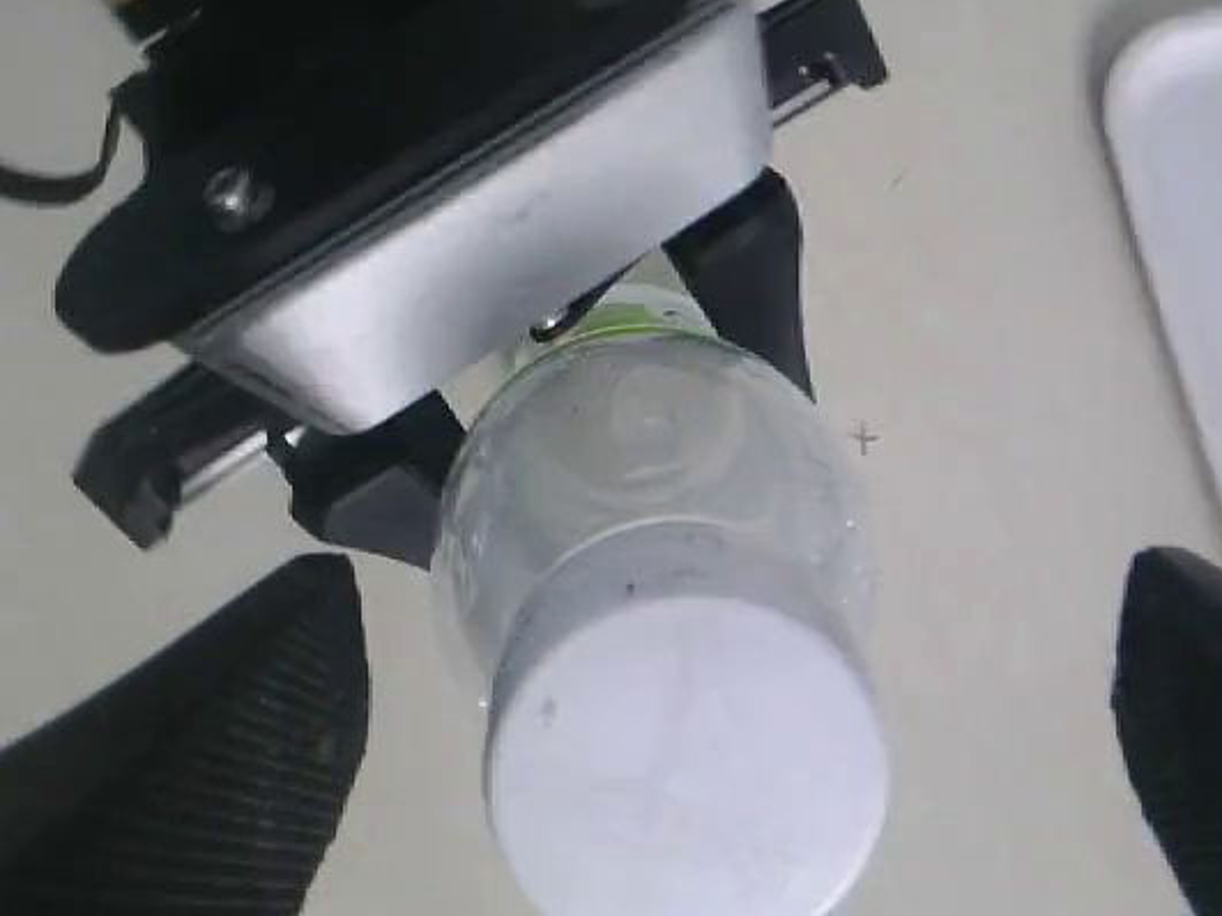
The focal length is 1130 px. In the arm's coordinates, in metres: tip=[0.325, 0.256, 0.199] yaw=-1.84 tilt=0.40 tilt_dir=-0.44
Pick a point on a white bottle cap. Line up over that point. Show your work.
White bottle cap: at (686, 760)
Spot straight below the gripper: (748, 638)
Error right in the picture ≈ -0.007 m
Error up in the picture ≈ -0.009 m
Picture right, in the arm's axes = (cos(yaw), sin(yaw)) = (cos(-1.84), sin(-1.84)) = (-0.266, -0.964)
Picture up, in the arm's axes = (-sin(yaw), cos(yaw)) = (0.964, -0.266)
Move = error right × picture right + error up × picture up = -0.007 × (-0.266, -0.964) + (-0.009) × (0.964, -0.266) = (-0.007, 0.009) m
Target = tip + move = (0.325, 0.256) + (-0.007, 0.009) = (0.318, 0.265) m
Distance to move = √((-0.007)² + 0.009²) = 0.011 m
Lined up before the move (within 0.02 m)? 0.011 < 0.02, so yes
